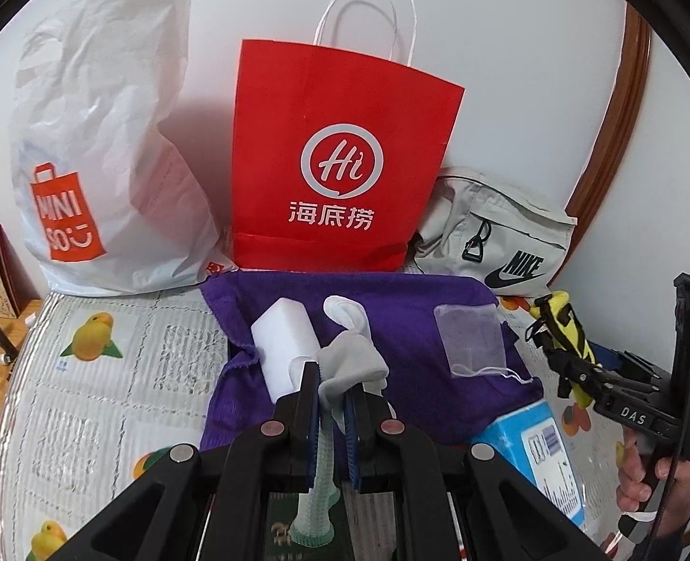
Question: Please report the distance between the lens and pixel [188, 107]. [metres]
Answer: about 0.295 m

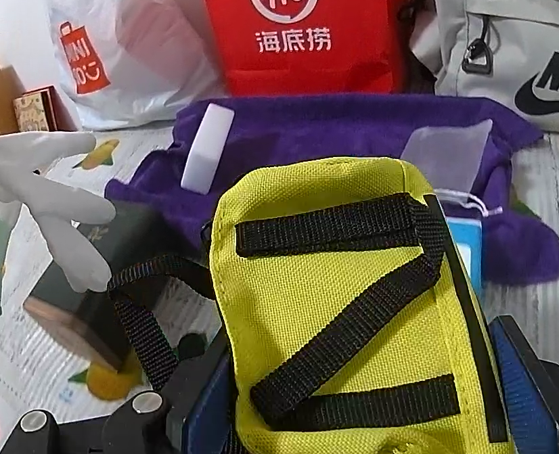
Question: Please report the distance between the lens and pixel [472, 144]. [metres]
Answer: about 0.335 m

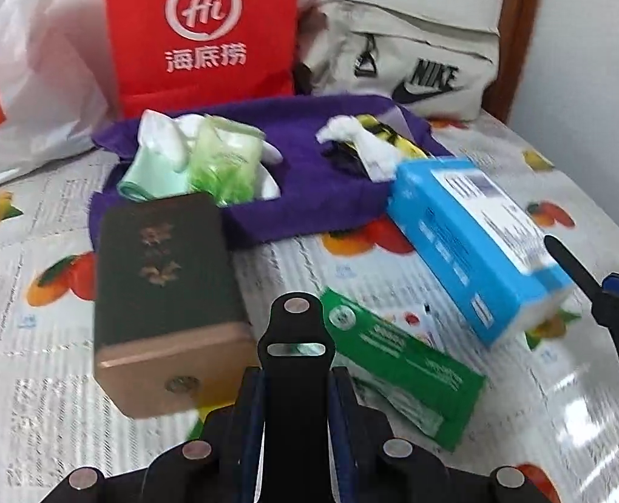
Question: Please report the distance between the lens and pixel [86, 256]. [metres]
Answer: about 0.265 m

